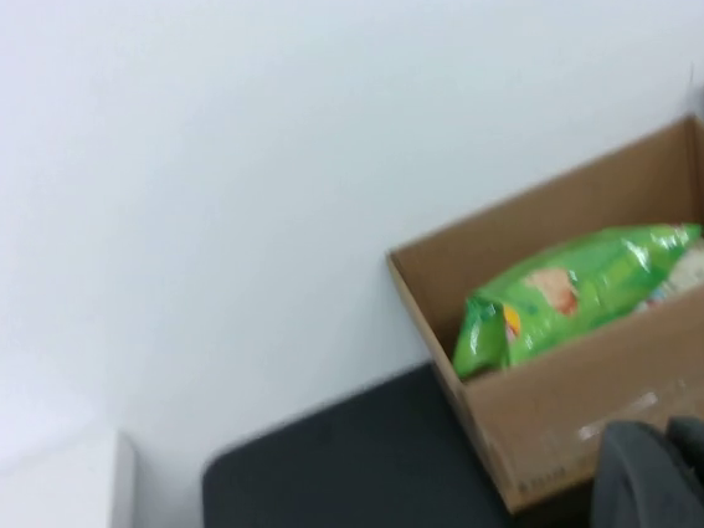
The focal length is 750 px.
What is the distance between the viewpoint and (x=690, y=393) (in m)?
0.566

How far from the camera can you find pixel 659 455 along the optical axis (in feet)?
0.313

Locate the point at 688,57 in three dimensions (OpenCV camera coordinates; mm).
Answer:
(299, -183, 675)

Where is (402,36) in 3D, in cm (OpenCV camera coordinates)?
(4.0, -18.0, 60.1)

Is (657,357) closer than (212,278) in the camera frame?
Yes

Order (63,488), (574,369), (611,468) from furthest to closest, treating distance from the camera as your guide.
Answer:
(63,488) > (574,369) > (611,468)

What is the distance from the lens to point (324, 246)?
0.683 metres

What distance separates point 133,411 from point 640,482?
0.696 metres

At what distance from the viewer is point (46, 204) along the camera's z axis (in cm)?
60.2

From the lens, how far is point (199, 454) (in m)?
0.781

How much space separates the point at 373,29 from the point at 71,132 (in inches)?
9.62

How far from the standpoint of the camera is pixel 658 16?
2.125 ft

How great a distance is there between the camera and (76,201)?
1.990 feet

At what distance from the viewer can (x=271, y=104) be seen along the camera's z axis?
603mm

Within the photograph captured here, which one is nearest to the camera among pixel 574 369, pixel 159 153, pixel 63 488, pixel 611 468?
pixel 611 468

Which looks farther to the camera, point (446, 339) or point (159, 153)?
point (446, 339)

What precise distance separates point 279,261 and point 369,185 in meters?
0.106

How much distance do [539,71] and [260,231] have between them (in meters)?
0.276

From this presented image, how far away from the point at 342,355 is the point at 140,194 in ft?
0.865

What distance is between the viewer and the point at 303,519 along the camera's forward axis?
2.226ft

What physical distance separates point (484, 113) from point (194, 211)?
0.862 ft

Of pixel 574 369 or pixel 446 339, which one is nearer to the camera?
pixel 574 369

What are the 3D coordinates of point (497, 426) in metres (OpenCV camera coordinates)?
(0.105, 0.118, 0.538)
